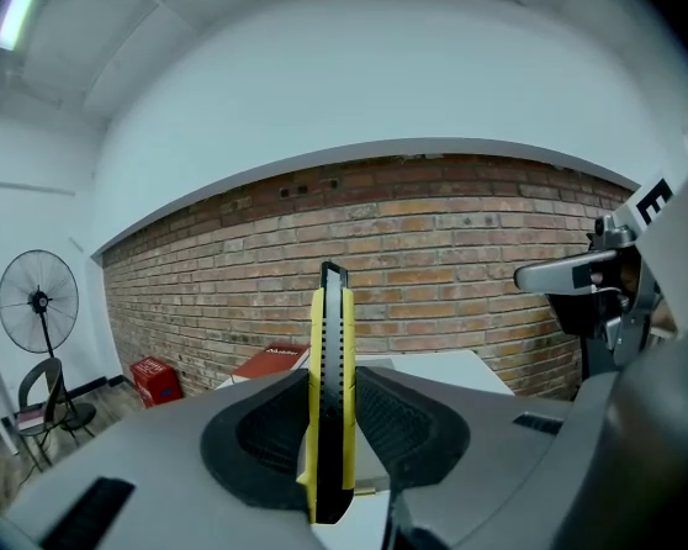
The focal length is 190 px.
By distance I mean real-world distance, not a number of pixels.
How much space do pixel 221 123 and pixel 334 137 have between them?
1.624ft

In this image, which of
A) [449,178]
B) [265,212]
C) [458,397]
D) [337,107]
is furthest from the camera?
[265,212]

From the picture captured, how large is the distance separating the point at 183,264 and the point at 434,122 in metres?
1.186

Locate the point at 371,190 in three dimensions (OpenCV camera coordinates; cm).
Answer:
(9.7, -28.8, 60.3)

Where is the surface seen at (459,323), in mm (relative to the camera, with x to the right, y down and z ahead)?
(397, 165, 580)

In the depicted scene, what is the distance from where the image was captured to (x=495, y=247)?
548 mm

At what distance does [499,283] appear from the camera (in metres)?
0.551

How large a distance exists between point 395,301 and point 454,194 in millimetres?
417

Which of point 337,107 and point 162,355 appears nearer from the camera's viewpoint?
point 337,107

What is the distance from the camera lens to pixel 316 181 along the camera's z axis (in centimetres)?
62.9

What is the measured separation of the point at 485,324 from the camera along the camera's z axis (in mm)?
565

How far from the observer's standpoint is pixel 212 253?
711mm

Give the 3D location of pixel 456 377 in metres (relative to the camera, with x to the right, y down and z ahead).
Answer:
(0.314, 0.279, 0.435)

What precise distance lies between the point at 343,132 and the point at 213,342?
1.002 meters

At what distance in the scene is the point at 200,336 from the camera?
750 mm

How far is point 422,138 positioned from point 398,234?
0.300 metres

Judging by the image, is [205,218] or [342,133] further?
[205,218]

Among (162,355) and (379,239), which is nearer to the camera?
(379,239)

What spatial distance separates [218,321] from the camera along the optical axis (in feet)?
2.374

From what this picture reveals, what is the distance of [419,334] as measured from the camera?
23.76 inches

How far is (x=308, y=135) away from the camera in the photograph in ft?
1.579

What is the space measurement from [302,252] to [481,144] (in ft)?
2.261

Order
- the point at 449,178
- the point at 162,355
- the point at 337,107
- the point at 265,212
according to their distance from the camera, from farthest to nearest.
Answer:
the point at 162,355, the point at 265,212, the point at 449,178, the point at 337,107
